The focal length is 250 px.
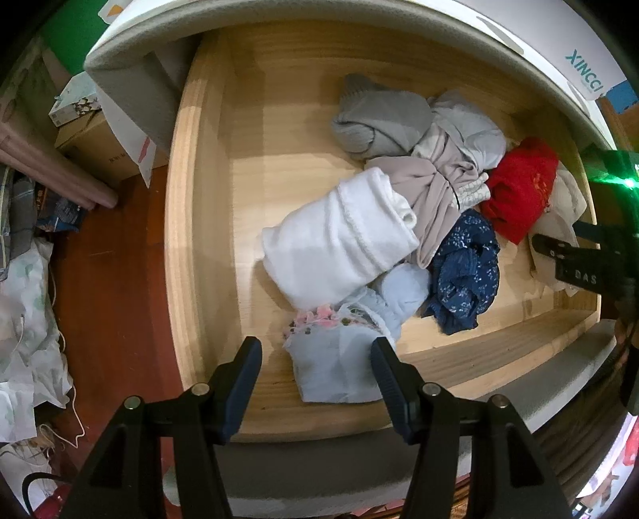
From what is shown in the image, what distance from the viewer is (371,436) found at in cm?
10.4

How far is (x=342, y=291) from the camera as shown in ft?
0.443

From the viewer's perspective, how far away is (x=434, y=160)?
149 millimetres

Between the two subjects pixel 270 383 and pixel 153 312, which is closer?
pixel 270 383

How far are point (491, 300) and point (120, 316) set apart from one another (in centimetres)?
71.6

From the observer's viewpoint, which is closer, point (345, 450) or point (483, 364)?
point (345, 450)

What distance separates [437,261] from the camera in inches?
6.08

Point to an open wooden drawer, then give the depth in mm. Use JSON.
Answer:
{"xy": [199, 223], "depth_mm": 115}

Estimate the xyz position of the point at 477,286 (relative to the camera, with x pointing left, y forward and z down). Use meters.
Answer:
(-0.122, 0.156, 0.010)

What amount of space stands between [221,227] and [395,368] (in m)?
0.131

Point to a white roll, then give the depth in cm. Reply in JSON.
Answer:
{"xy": [340, 239], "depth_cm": 12.5}

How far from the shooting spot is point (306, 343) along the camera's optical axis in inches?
5.03

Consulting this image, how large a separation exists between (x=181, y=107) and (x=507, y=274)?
1.012ft

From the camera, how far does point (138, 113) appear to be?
9.4 cm

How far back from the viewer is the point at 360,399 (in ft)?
0.384

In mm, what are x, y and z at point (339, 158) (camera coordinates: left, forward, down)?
(-19, 183, -93)

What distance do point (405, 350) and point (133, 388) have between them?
2.232 feet

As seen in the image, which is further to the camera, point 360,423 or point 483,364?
point 483,364

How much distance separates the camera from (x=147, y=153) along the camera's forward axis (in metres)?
0.180
